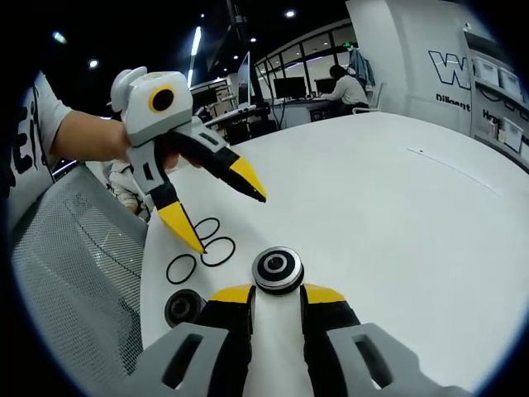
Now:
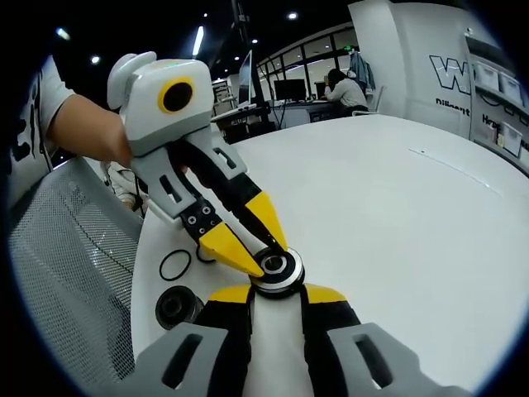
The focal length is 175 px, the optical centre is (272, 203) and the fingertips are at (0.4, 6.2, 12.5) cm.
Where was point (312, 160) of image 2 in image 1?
[311, 162]
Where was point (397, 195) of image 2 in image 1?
[394, 197]
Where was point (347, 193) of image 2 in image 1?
[345, 196]
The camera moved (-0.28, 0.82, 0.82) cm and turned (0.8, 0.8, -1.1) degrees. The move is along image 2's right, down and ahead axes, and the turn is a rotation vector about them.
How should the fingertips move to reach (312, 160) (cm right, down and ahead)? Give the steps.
Same point in image 1: (311, 162)
Lens distortion: small
Without the rotation = (311, 162) rotated by (-0.8, -0.8, 1.1) degrees = (309, 165)
Disparity in y = 165 - 160 = 5 px, too small to triangulate
Depth by eye: about 32.5 cm
Right of the camera: about 7.7 cm
Down from the camera: about -8.2 cm
Offset = (right, down, depth) - fingertips = (7.7, -8.2, 32.5) - (0.4, 6.2, 12.5) = (7.3, -14.4, 20.0) cm
Between the fingers? no
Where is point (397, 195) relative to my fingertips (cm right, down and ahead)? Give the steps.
Same point in image 1: (394, 197)
Lens distortion: too large to triangulate
Depth by eye: about 18.8 cm
Right of the camera: about 16.6 cm
Down from the camera: about -1.0 cm
Offset = (right, down, depth) - fingertips = (16.6, -1.0, 18.8) - (0.4, 6.2, 12.5) = (16.2, -7.2, 6.3) cm
Between the fingers? no
